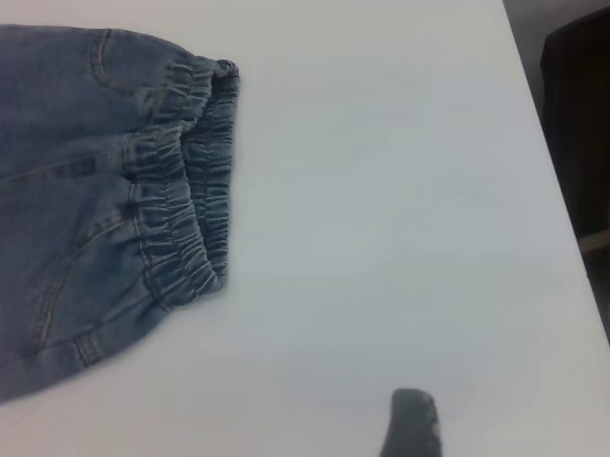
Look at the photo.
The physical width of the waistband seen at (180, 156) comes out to 7 centimetres.
